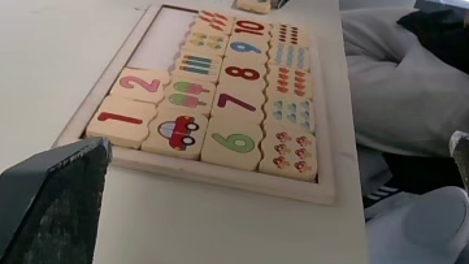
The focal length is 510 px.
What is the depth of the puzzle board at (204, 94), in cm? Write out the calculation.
Actual size ≈ 13.0 cm
Edge pixels: (102, 74), (327, 118)
Size in the image = sqrt((327 - 102)^2 + (118 - 74)^2) = 229 px
Depth = focal length * actual size / size in the image = 510 * 13.0 / 229 = 29.0 cm
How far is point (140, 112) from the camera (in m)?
0.259
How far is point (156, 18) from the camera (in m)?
0.377
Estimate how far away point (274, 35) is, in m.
0.375
